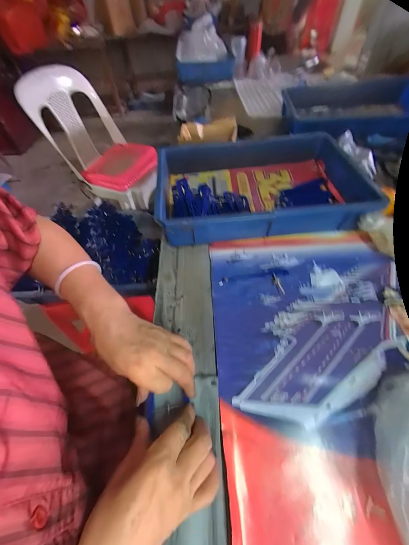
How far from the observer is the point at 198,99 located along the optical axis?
3.160 feet

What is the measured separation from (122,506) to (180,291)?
10.39 inches

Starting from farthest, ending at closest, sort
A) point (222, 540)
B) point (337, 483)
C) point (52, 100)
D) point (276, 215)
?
1. point (52, 100)
2. point (276, 215)
3. point (337, 483)
4. point (222, 540)

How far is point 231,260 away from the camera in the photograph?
42.1cm

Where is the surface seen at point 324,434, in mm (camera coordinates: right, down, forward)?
(146, 197, 264)

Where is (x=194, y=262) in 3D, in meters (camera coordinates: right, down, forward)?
(-0.020, -0.020, 0.422)

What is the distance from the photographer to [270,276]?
398 mm

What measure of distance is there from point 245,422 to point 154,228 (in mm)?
608

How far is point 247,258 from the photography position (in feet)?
1.393

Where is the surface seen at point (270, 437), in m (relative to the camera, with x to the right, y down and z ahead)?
(0.079, 0.200, 0.263)

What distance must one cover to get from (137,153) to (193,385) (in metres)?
1.278

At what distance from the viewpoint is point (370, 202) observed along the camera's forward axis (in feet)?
1.296

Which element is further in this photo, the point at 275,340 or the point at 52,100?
the point at 52,100

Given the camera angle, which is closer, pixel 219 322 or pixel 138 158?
pixel 219 322

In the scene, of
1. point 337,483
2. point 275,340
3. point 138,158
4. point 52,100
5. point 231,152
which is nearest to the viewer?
point 337,483

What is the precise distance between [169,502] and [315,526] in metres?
0.158

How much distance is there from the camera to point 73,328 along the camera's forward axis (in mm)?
639

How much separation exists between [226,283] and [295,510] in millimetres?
288

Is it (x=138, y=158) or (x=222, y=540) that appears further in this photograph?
(x=138, y=158)

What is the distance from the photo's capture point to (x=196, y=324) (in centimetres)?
35.2

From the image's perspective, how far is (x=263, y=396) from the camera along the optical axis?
0.289 meters

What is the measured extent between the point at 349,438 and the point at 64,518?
0.302 metres

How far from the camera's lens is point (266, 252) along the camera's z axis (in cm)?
42.9
